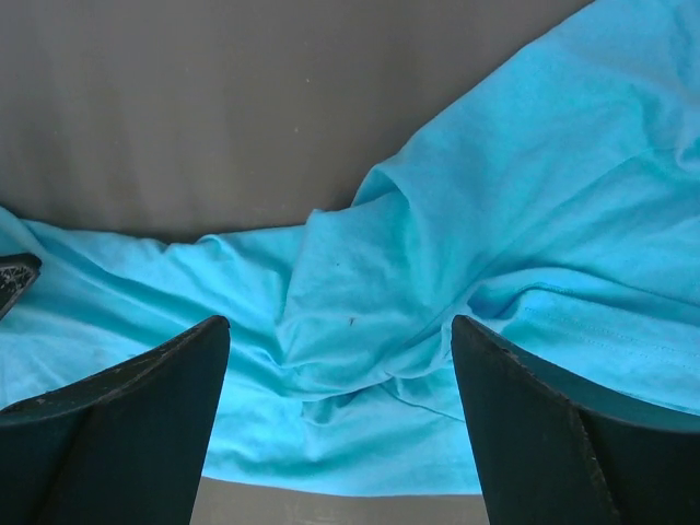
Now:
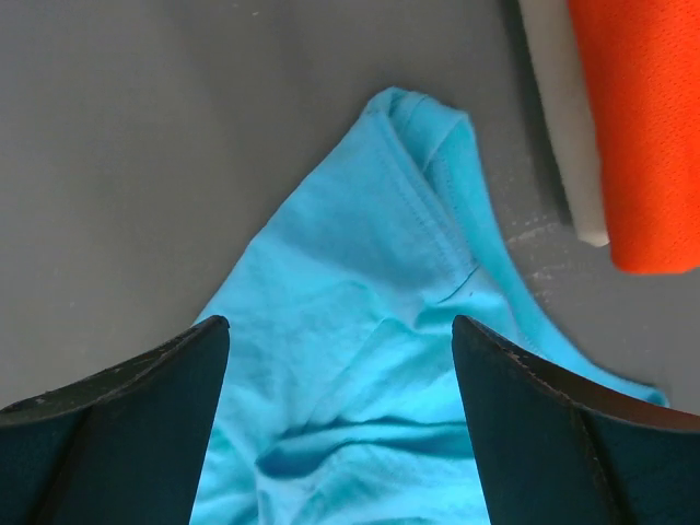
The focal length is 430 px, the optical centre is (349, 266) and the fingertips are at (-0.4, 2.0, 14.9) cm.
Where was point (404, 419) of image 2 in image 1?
[605, 275]
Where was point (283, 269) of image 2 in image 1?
[549, 80]
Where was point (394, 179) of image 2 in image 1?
out of view
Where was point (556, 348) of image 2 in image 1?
out of view
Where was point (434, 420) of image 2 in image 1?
[637, 284]
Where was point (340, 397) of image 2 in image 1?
[552, 229]
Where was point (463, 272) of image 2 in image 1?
out of view
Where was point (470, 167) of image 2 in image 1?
out of view
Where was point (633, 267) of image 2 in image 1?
out of view
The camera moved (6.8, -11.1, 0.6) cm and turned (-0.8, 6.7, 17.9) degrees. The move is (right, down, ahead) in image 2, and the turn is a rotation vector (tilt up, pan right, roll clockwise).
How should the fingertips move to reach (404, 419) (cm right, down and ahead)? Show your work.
In image 1: (605, 275)
Lens distortion: small
Corrected for the turn = (605, 275) rotated by (0.8, -6.7, -17.9) degrees = (532, 202)
Parallax in y = 202 − 419 = -217 px
Pixels from centre = 202 − 266 = -64 px
Depth = (focal length × move down − pixels from centre × move ahead) / parallax = (430 × (-11.1) − (-64) × 0.6) / (-217) = (-4773 − (-38.4)) / (-217) = -4734.6 / (-217) = 21.8 cm
Right of the camera = (x − centre x) × depth / focal length = (404 − 349) × 21.8 / 430 = 2.8 cm
Down from the camera = (y − centre y) × depth / focal length = (419 − 266) × 21.8 / 430 = 7.8 cm
From the fingertips = (right, down, depth) − fingertips = (2.8, 7.8, 21.8) − (-0.4, 2.0, 14.9) = (3.2, 5.8, 6.9) cm
Is that point where the fingertips would close? no
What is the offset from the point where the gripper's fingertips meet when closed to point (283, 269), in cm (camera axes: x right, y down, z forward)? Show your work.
In image 1: (549, 80)
Lens distortion: small
Corrected for the turn = (549, 80) rotated by (0.8, -6.7, -17.9) degrees = (428, 37)
Parallax in y = 37 − 269 = -232 px
Pixels from centre = 37 − 266 = -229 px
Depth = (focal length × move down − pixels from centre × move ahead) / parallax = (430 × (-11.1) − (-229) × 0.6) / (-232) = (-4773 − (-137.4)) / (-232) = -4635.6 / (-232) = 20.0 cm
Right of the camera = (x − centre x) × depth / focal length = (283 − 349) × 20.0 / 430 = -3.1 cm
Down from the camera = (y − centre y) × depth / focal length = (269 − 266) × 20.0 / 430 = 0.1 cm
From the fingertips = (right, down, depth) − fingertips = (-3.1, 0.1, 20.0) − (-0.4, 2.0, 14.9) = (-2.7, -1.9, 5.1) cm
Is that point where the fingertips would close? no
